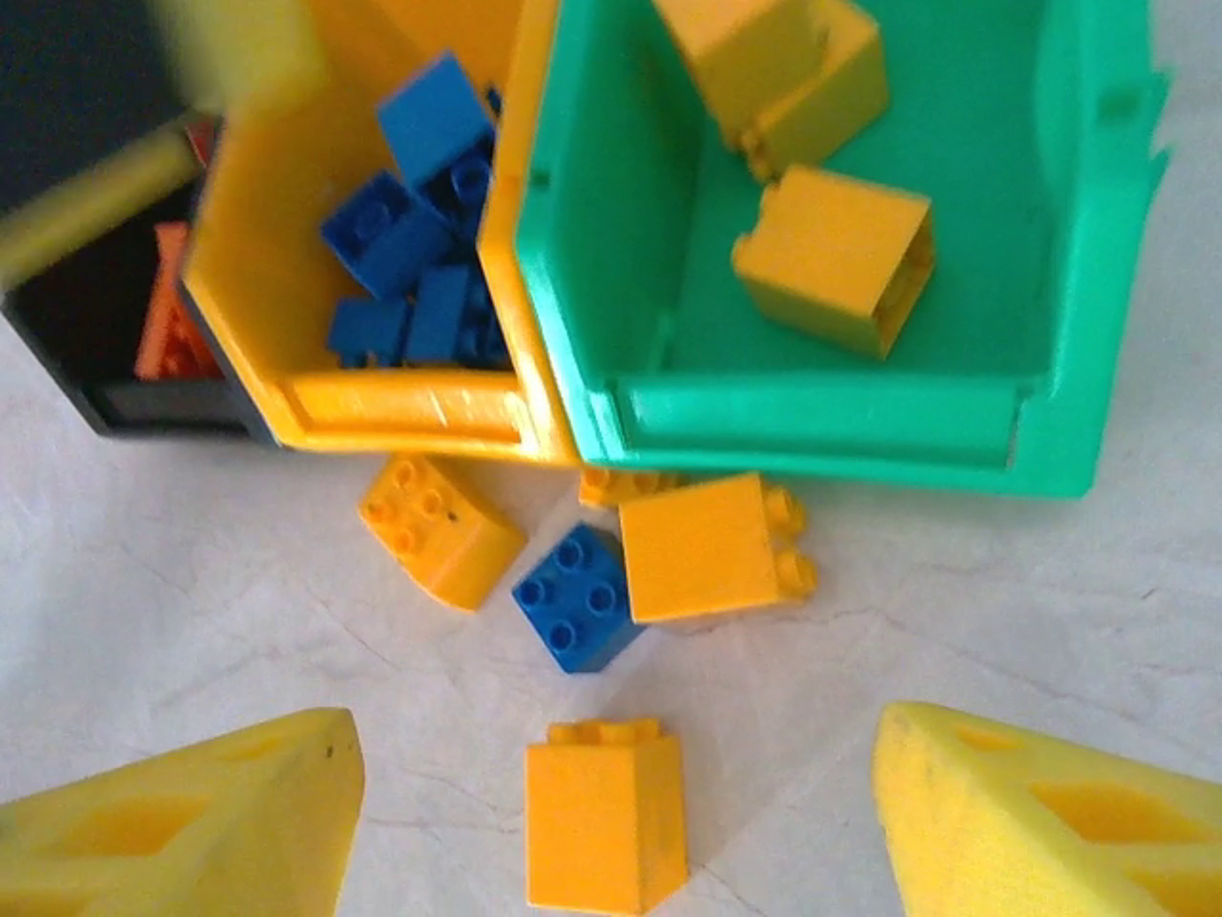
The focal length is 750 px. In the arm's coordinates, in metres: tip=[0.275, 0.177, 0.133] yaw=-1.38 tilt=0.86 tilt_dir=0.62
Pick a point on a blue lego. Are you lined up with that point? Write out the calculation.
Blue lego: at (575, 597)
Spot straight below the gripper: (811, 716)
Error right in the picture ~ -0.059 m
Error up in the picture ~ 0.032 m
Picture right, in the arm's axes = (cos(yaw), sin(yaw)) = (cos(-1.38), sin(-1.38)) = (0.190, -0.982)
Picture up, in the arm's axes = (-sin(yaw), cos(yaw)) = (0.982, 0.190)
Move = error right * picture right + error up * picture up = -0.059 * (0.190, -0.982) + 0.032 * (0.982, 0.190) = (0.020, 0.064) m
Target = tip + move = (0.275, 0.177) + (0.020, 0.064) = (0.295, 0.241) m
Length of the move = sqrt(0.020**2 + 0.064**2) = 0.067 m
Lined up (within 0.02 m)? 0.067 >= 0.02, so no
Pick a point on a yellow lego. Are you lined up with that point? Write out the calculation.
Yellow lego: at (606, 818)
Spot straight below the gripper: (811, 716)
Error right in the picture ~ -0.045 m
Error up in the picture ~ -0.024 m
Picture right, in the arm's axes = (cos(yaw), sin(yaw)) = (cos(-1.38), sin(-1.38)) = (0.190, -0.982)
Picture up, in the arm's axes = (-sin(yaw), cos(yaw)) = (0.982, 0.190)
Move = error right * picture right + error up * picture up = -0.045 * (0.190, -0.982) + (-0.024) * (0.982, 0.190) = (-0.032, 0.040) m
Target = tip + move = (0.275, 0.177) + (-0.032, 0.040) = (0.243, 0.217) m
Length of the move = sqrt((-0.032)**2 + 0.040**2) = 0.051 m
Lined up (within 0.02 m)? 0.051 >= 0.02, so no
